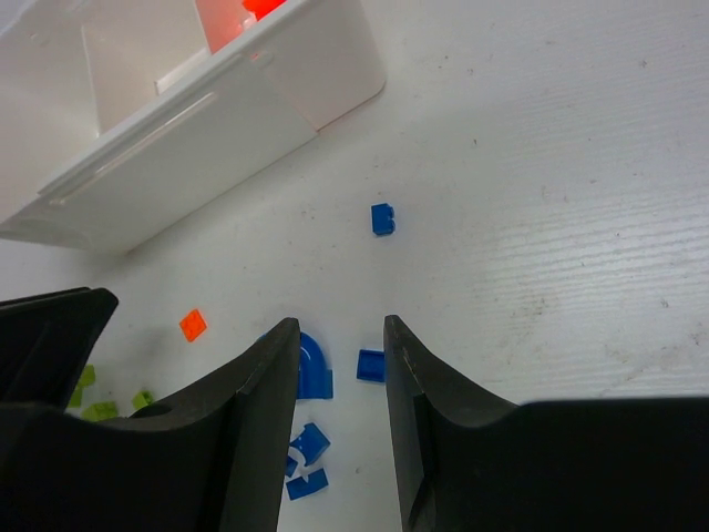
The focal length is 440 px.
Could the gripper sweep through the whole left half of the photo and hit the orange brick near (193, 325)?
Yes
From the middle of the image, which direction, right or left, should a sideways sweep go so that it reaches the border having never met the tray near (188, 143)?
Right
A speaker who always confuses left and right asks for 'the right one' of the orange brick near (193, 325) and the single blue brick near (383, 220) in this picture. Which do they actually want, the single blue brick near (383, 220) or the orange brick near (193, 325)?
The orange brick
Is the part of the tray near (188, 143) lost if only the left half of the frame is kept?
No
